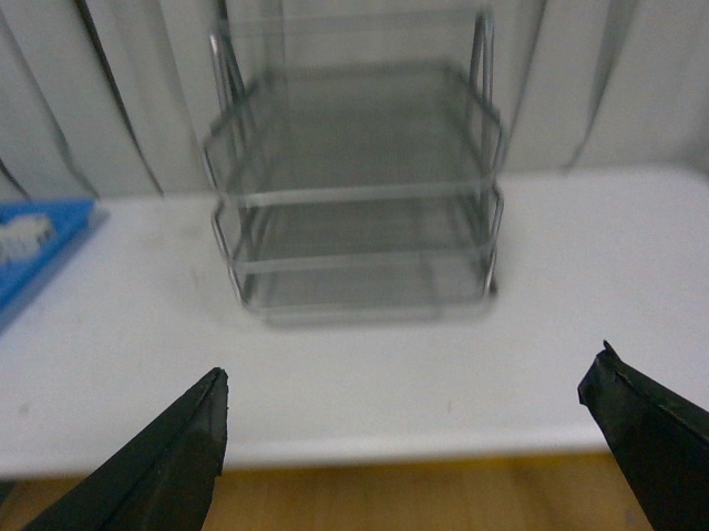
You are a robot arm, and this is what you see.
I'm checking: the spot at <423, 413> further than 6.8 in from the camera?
yes
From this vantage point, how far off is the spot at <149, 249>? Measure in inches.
around 24.1 in
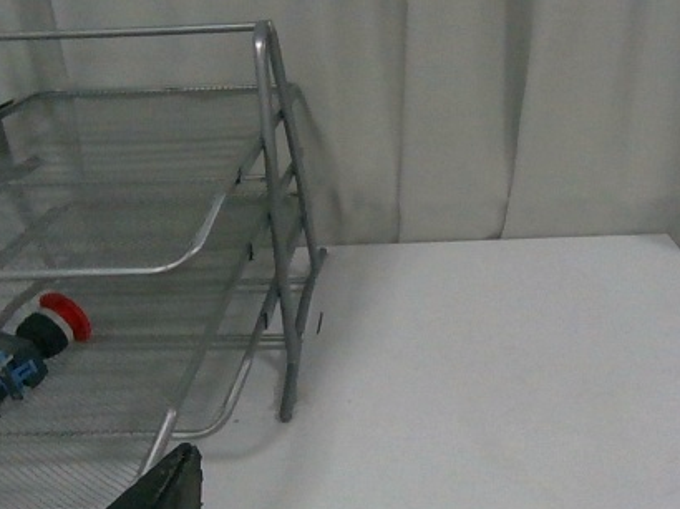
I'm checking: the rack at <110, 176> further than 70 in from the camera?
no
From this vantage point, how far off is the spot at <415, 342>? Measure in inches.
around 22.7 in
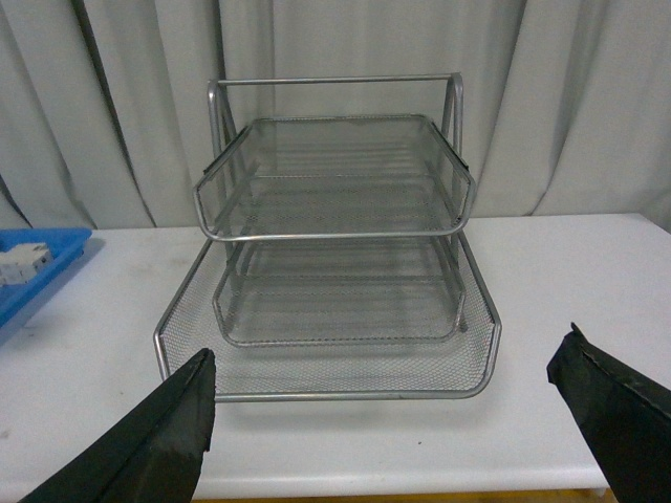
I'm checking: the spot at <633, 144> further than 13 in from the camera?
yes
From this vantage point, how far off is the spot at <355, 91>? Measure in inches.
around 24.4 in
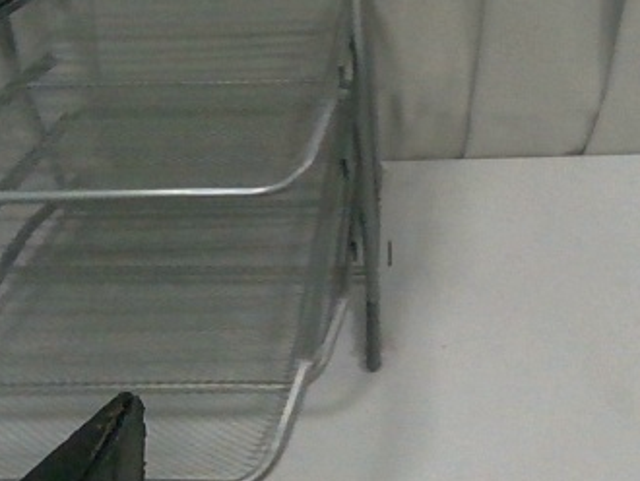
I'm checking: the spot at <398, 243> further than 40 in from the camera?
no
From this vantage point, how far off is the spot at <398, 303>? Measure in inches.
around 21.8 in
